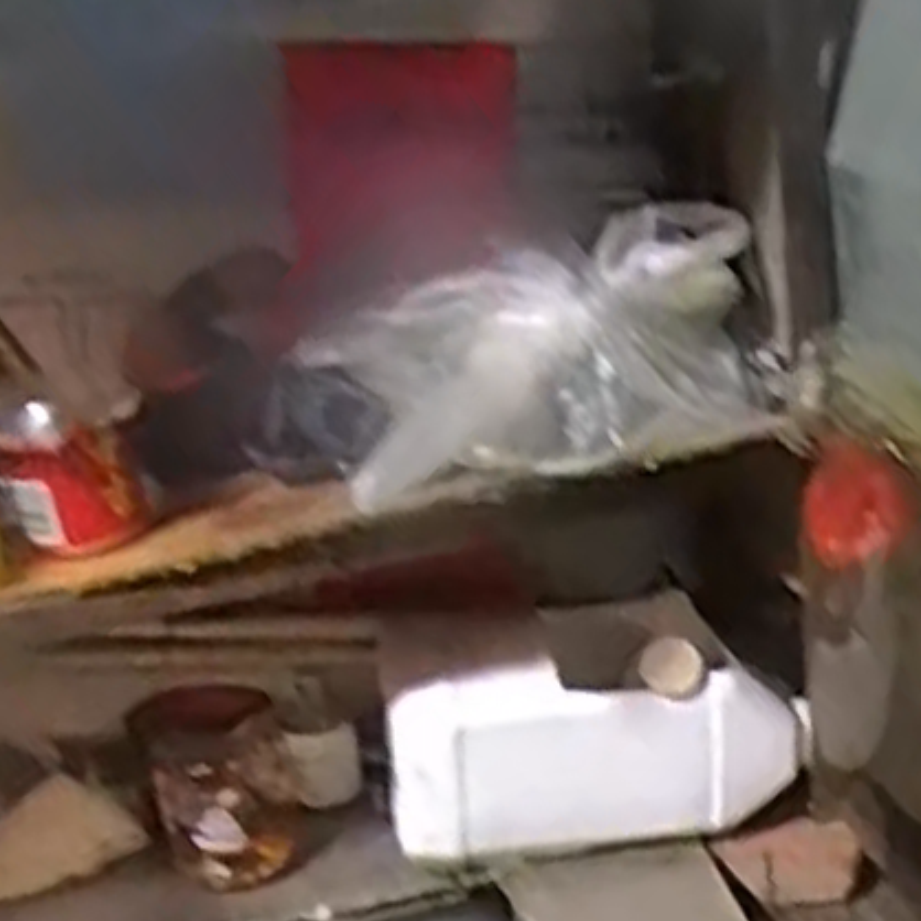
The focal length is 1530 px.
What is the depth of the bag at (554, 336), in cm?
88.4
